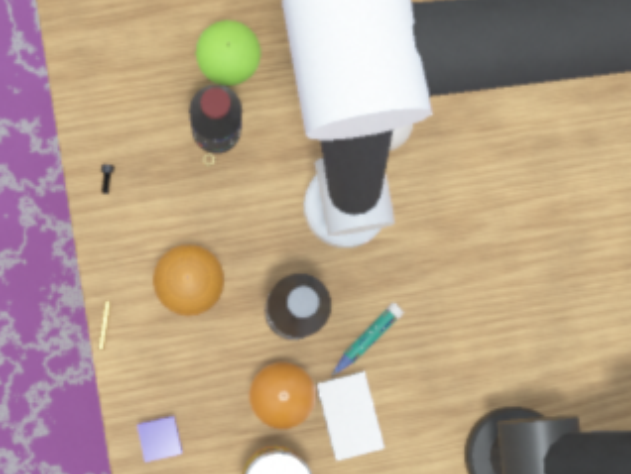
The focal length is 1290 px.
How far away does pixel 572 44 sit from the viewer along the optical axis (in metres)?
0.76

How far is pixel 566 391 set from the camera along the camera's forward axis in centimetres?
147.5

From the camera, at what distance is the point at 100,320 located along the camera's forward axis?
1448mm

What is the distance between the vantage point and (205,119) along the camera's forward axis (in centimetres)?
135.3

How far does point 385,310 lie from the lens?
4.783ft

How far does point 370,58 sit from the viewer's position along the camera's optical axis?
69.6cm

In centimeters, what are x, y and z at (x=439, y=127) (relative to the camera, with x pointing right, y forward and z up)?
(14.3, 149.7, 12.6)

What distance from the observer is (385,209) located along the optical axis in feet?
4.38

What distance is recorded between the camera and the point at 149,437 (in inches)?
55.03

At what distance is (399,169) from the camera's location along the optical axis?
1.49m
